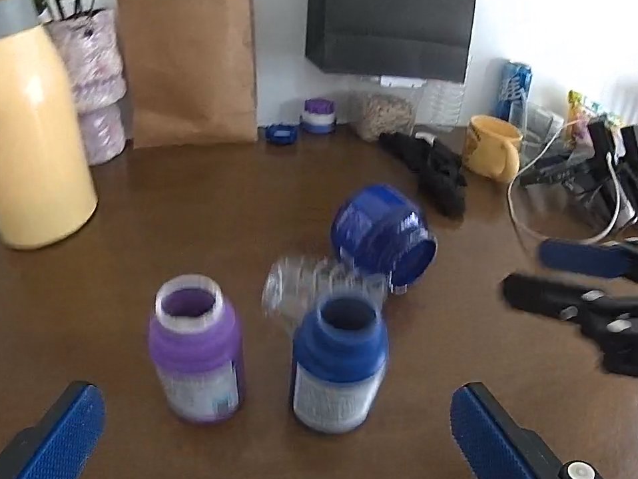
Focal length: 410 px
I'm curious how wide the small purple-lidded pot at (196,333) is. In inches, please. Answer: About 2.3 inches
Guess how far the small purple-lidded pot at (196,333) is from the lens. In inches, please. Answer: About 9.0 inches
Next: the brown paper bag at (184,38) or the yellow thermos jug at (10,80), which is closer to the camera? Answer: The yellow thermos jug
